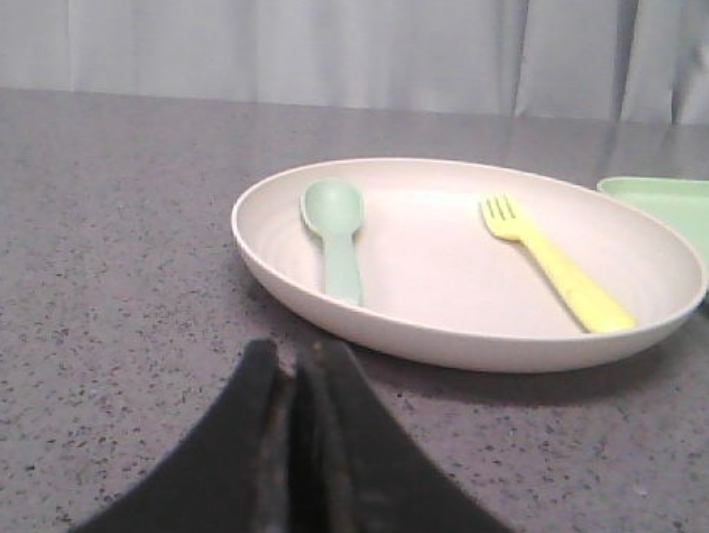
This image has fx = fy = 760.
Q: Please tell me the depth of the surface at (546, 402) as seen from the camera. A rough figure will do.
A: around 0.30 metres
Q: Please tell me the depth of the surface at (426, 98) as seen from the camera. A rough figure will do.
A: around 0.77 metres
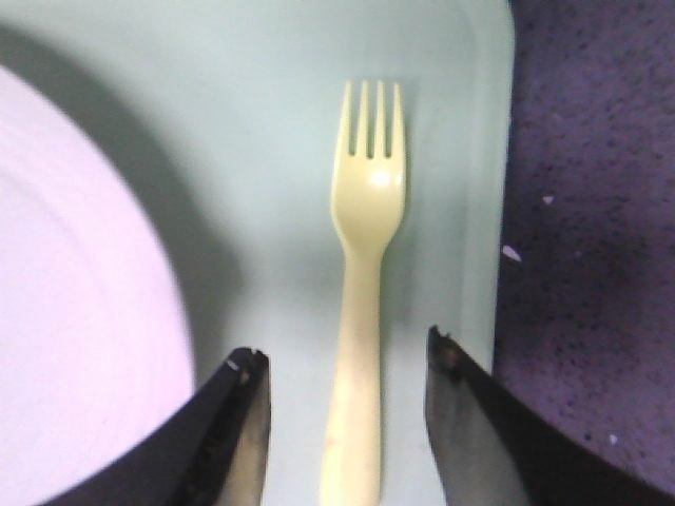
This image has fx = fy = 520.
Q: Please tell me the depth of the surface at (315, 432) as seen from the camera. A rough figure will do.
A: around 0.19 metres
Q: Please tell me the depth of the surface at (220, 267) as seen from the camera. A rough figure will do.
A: around 0.19 metres
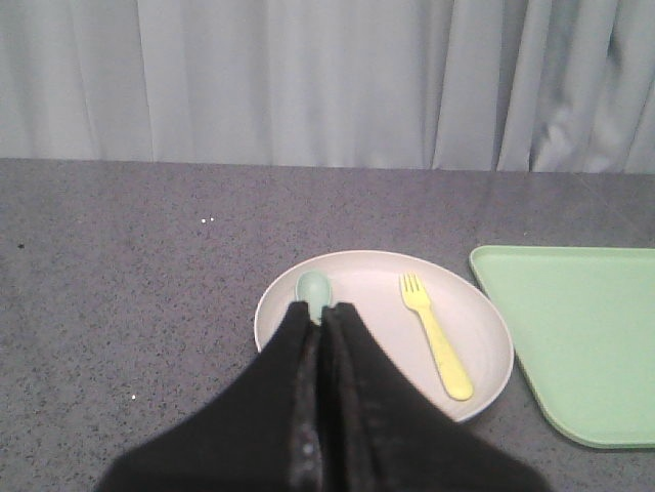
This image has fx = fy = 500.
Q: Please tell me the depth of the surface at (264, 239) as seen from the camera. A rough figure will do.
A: around 0.61 metres
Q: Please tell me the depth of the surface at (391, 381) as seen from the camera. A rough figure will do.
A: around 0.08 metres
